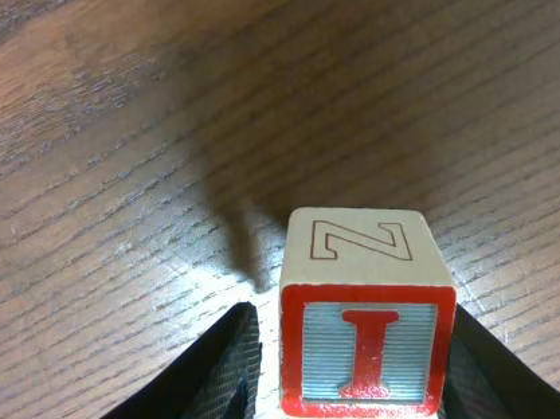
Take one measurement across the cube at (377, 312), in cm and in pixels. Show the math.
True size ≈ 2.9 cm
Edge pixels: (281, 312), (454, 312)
Size in pixels = 454 - 281 = 173 px
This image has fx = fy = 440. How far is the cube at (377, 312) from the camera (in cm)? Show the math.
Distance from the camera = focal length × true size / size in pixels = 440 × 2.9 / 173 = 7.4 cm
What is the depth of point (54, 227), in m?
0.098
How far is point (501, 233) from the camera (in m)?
0.103
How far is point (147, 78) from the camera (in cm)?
8.8
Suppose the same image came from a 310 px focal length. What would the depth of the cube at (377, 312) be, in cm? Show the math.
Distance from the camera = focal length × true size / size in pixels = 310 × 2.9 / 173 = 5.2 cm
